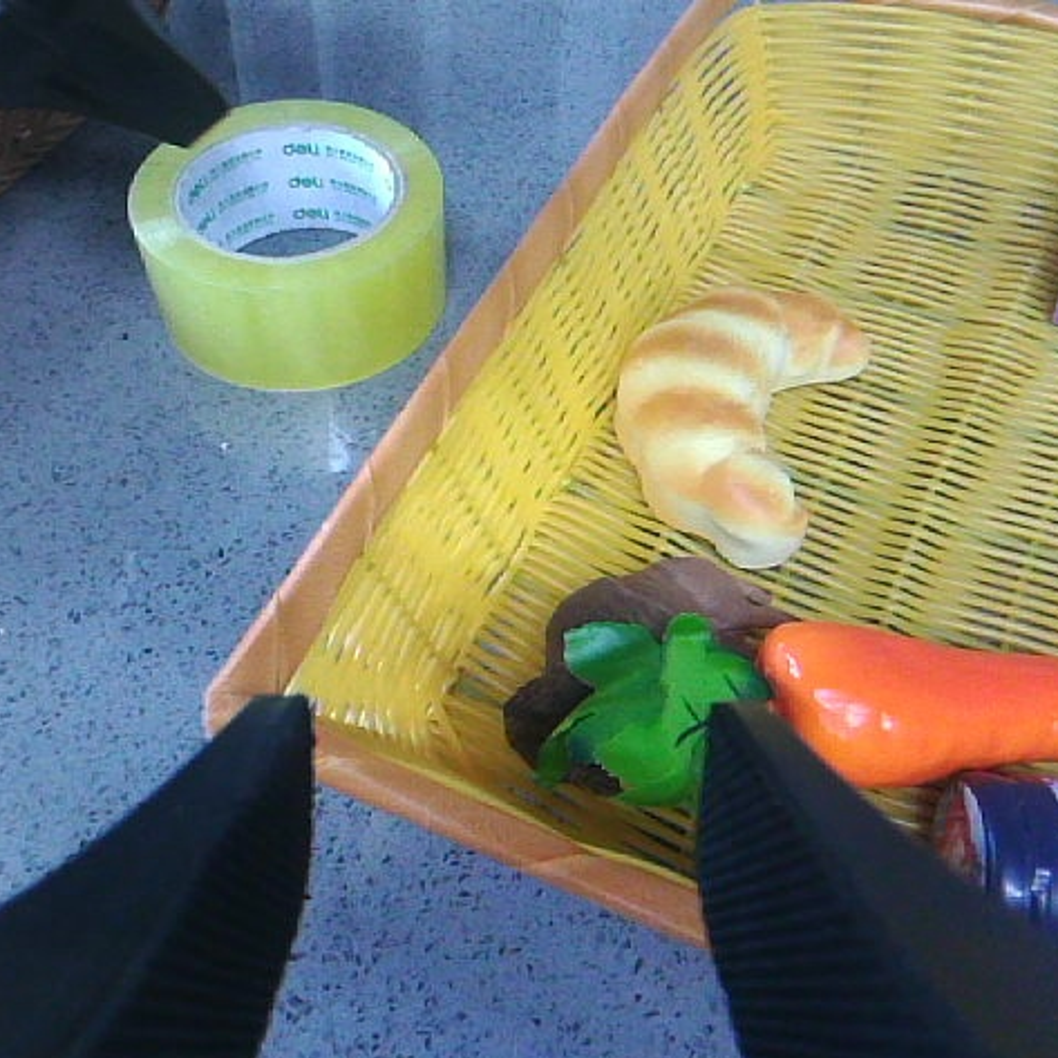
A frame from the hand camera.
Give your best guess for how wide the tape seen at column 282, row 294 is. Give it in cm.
10.5
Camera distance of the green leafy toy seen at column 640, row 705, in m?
0.247
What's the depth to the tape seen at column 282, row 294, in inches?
14.4
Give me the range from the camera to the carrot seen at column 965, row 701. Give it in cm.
27.2
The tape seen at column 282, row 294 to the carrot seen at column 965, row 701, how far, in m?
0.241
